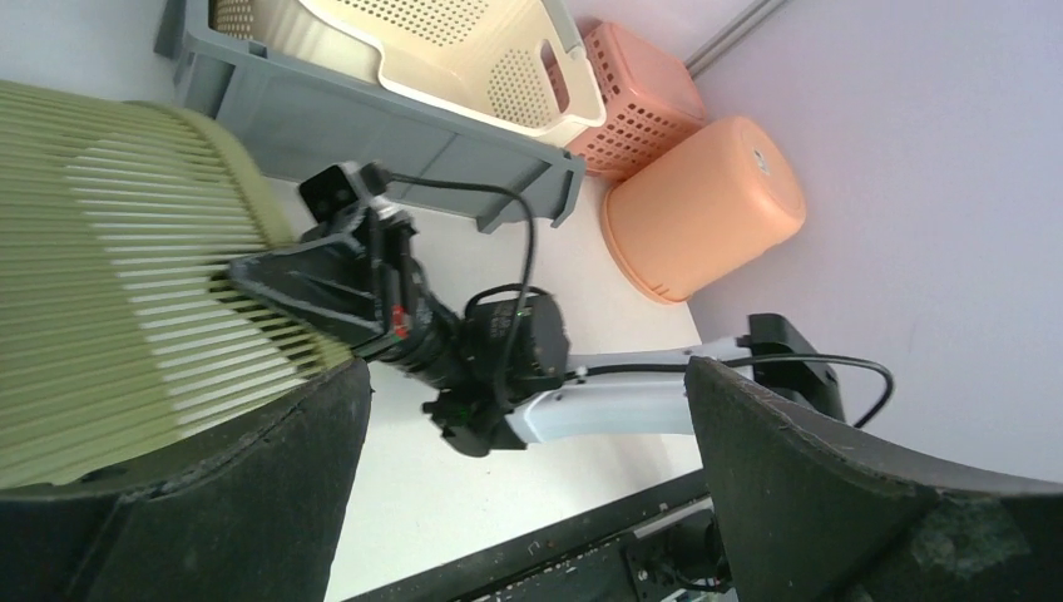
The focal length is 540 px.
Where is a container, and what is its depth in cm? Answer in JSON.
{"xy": [710, 206], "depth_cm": 77.2}
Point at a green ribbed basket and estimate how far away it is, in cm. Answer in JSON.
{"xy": [142, 354], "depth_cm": 20.1}
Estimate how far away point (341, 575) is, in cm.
43.5
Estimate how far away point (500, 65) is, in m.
0.750
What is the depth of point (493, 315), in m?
0.360
